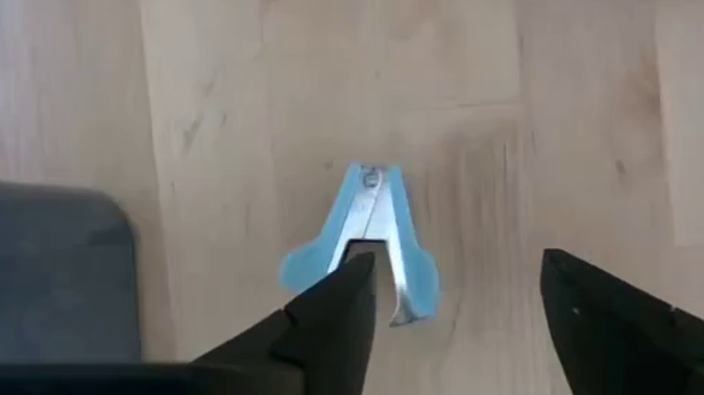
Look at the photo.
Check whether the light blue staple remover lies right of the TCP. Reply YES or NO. NO
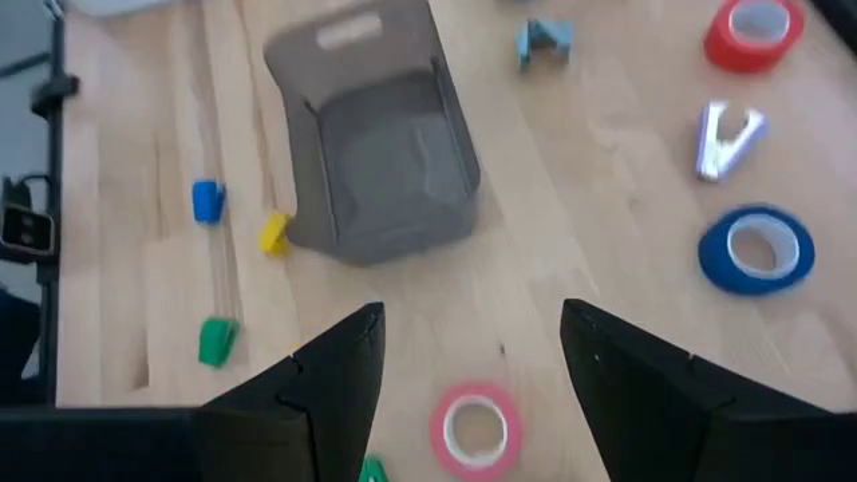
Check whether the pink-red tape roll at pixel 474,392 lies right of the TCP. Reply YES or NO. YES
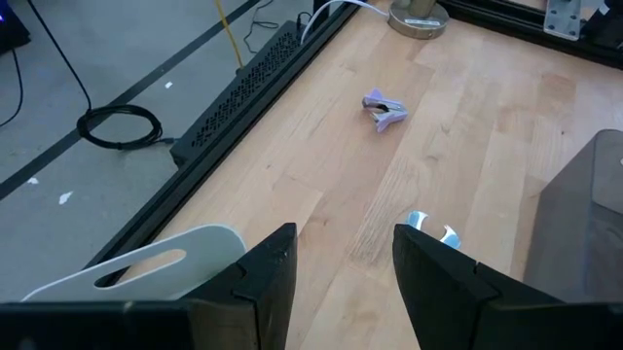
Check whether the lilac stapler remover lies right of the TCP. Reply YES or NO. YES
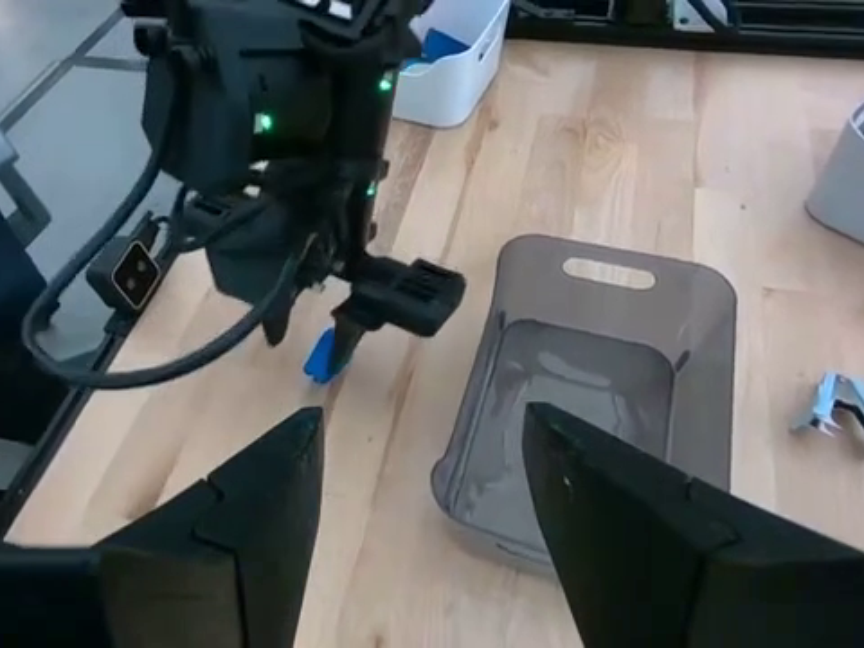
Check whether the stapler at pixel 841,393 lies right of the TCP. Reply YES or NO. YES
